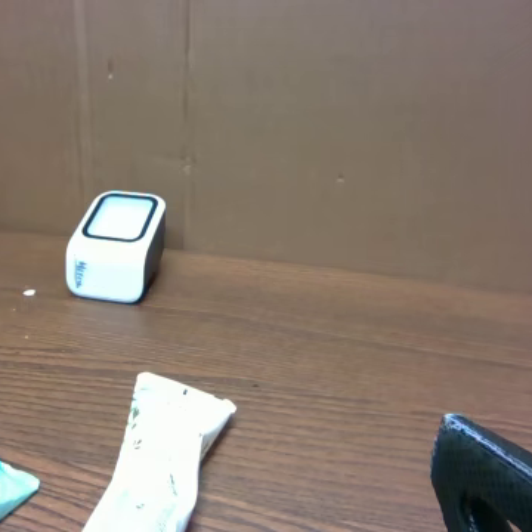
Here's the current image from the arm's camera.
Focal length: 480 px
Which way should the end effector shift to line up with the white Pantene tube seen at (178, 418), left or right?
Looks like left.
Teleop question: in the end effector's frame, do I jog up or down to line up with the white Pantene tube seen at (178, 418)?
You'd move down.
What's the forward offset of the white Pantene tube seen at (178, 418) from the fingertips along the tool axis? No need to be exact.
7 inches more.
